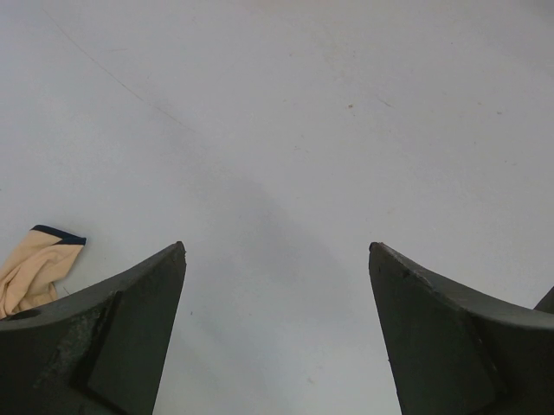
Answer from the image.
Tell me: the point at (171, 282) or the point at (513, 138), which is nearer the camera?
point at (171, 282)
Of the two, the point at (2, 173) and the point at (502, 316), which one is farther back?
point at (2, 173)
Which of the point at (255, 276) or the point at (420, 281) is the shorter distance from the camera?
point at (420, 281)
